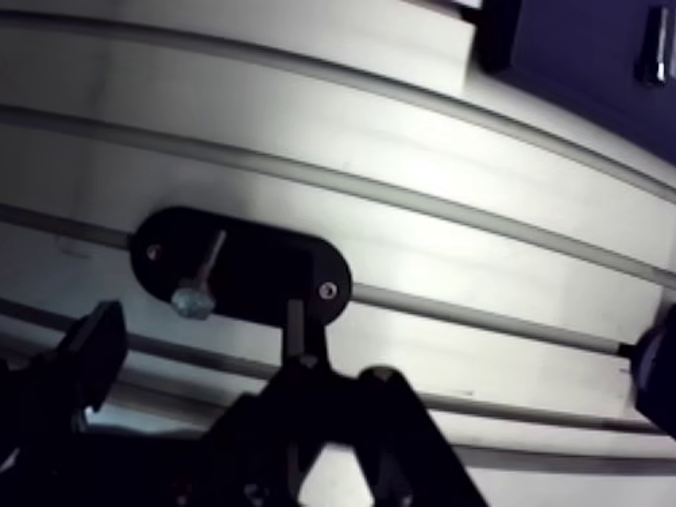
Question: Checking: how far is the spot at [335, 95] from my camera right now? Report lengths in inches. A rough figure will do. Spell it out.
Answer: Nine inches

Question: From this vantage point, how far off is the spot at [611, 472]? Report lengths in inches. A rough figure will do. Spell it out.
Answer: Eleven inches

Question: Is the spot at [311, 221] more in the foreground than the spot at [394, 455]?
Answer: Nope

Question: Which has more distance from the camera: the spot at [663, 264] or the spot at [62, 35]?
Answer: The spot at [663, 264]

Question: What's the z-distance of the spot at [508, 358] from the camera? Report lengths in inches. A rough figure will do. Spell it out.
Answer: Eleven inches

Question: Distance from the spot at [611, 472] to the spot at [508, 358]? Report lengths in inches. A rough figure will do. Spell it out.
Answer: Five inches

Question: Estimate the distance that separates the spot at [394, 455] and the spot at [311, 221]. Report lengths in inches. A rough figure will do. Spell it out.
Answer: Six inches

